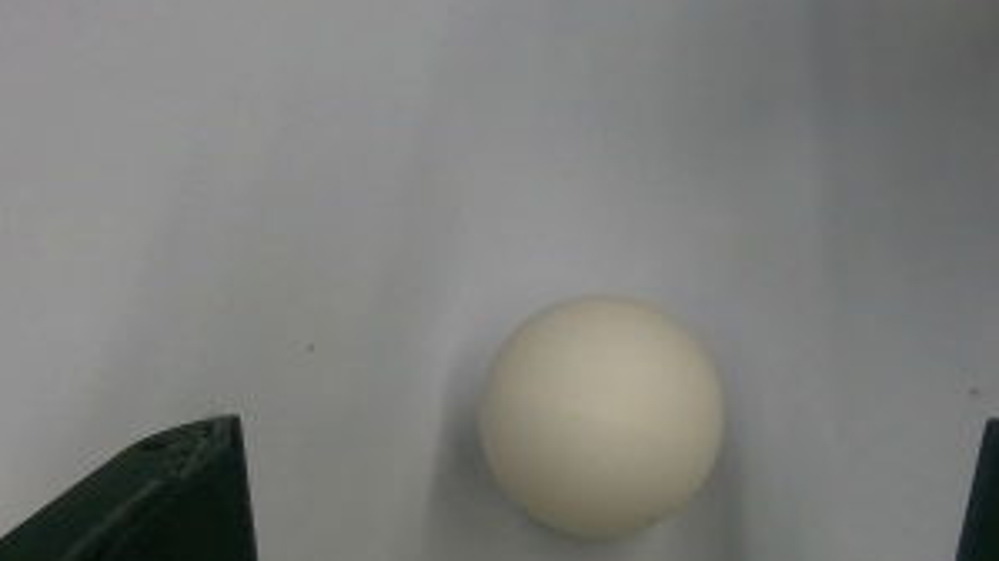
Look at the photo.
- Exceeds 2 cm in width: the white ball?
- Yes.
